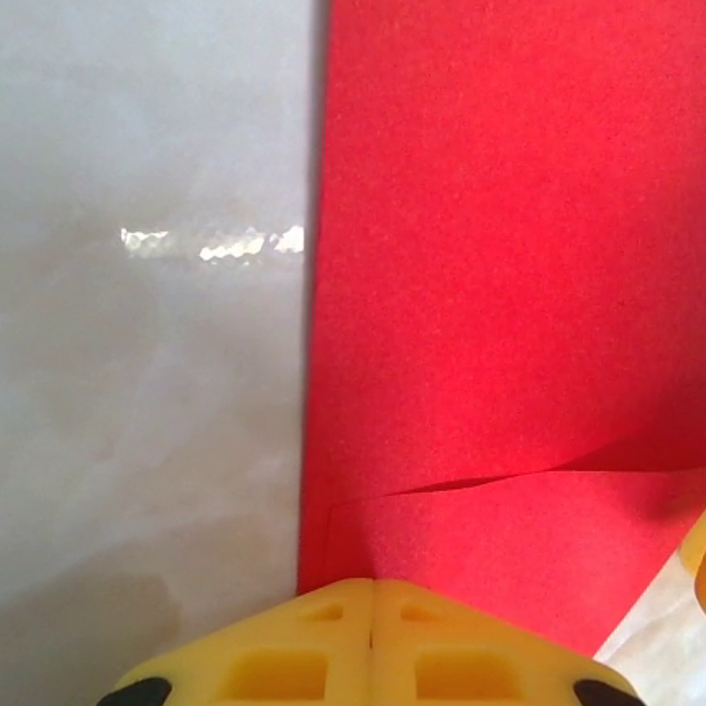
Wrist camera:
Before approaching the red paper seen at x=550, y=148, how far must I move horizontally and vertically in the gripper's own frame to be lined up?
25 millimeters right; 61 millimeters up
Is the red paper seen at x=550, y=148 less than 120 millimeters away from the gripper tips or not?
yes
